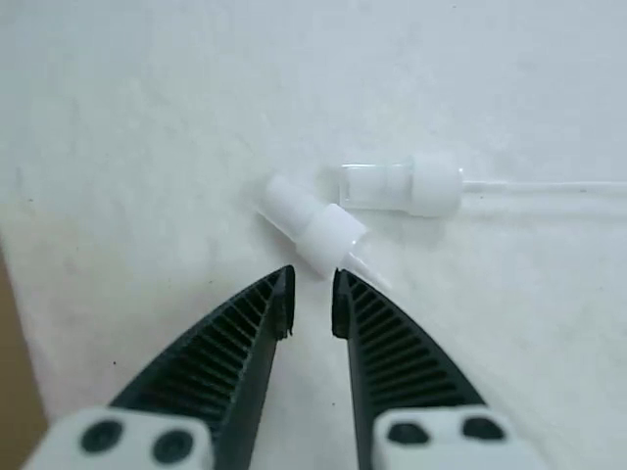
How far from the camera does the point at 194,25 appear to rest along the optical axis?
0.677 ft

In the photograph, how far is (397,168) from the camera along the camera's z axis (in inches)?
6.15

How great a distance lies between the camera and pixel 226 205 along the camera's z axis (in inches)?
7.05

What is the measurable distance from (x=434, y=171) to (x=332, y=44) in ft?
0.277

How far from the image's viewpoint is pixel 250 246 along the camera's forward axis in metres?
0.173

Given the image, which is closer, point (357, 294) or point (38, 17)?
point (357, 294)

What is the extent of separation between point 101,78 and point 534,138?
0.190 m

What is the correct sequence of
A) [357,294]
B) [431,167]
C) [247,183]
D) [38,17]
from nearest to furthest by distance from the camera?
[357,294] < [431,167] < [247,183] < [38,17]

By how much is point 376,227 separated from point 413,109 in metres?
0.054

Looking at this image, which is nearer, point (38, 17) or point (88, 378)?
point (88, 378)

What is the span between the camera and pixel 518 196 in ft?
0.554

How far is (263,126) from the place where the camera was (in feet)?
0.616

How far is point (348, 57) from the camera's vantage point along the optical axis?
194 millimetres

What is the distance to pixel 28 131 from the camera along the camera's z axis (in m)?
0.198

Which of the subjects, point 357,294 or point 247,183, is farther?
point 247,183

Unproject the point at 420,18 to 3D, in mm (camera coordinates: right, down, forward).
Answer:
(43, -96, 196)

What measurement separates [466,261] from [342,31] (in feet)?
0.378

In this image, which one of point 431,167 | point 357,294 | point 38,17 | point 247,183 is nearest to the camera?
point 357,294

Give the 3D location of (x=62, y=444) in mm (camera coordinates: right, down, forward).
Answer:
(-42, 33, 71)

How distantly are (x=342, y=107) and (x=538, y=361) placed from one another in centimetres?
12.3

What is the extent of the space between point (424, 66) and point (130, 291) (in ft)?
0.498

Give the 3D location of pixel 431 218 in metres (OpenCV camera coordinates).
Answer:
(0.042, -0.006, 0.169)

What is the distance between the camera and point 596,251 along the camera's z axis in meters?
0.161
